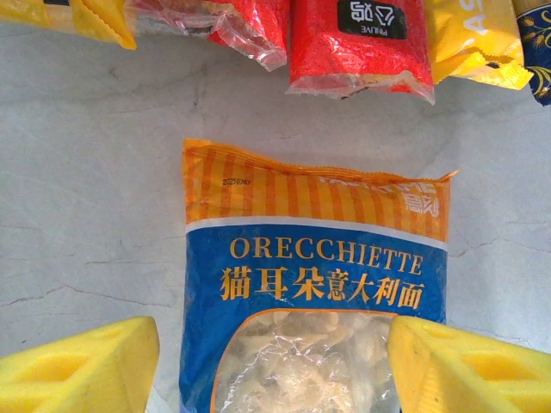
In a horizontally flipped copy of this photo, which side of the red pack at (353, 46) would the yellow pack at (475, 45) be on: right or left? left
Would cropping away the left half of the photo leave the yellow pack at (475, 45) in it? yes
